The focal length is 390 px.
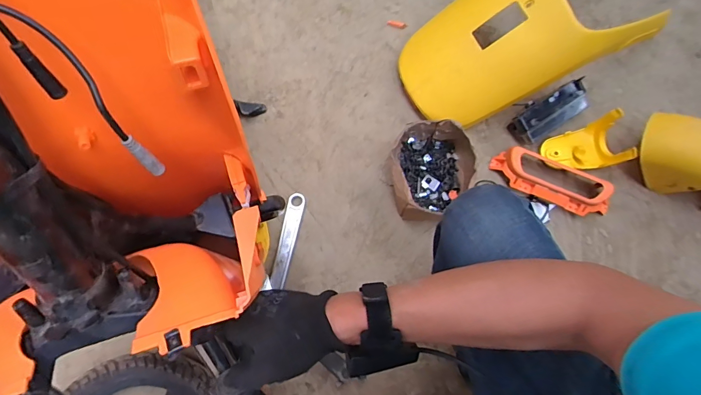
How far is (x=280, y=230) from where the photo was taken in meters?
0.845

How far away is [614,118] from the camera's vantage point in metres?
0.865

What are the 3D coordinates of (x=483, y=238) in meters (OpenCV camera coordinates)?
(0.135, 0.042, 0.394)

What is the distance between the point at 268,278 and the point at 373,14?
721 millimetres

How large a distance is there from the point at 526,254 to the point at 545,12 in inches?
23.95

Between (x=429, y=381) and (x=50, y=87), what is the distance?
2.513 feet

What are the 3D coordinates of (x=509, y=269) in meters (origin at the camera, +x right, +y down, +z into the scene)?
(0.138, 0.062, 0.338)

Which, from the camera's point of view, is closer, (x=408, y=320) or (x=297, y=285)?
(x=408, y=320)

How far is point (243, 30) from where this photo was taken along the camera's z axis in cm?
98.1

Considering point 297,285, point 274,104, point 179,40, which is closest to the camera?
point 179,40

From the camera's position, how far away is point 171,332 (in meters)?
0.283

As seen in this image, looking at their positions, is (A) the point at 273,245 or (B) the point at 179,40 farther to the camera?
(A) the point at 273,245

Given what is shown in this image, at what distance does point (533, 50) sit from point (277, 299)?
0.754 meters

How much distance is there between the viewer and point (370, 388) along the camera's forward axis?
2.509ft

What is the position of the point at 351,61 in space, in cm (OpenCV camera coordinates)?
(0.2, -33.8, 96.4)

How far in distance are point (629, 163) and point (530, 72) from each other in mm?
293

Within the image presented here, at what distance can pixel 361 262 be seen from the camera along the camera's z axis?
83.4cm

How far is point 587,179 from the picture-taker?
0.841 m

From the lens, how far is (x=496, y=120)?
92.5cm

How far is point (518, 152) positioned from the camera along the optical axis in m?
0.847

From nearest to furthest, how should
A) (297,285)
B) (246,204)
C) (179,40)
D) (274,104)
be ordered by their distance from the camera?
(179,40) < (246,204) < (297,285) < (274,104)

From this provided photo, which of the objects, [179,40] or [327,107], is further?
[327,107]

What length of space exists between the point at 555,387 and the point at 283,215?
60.4cm
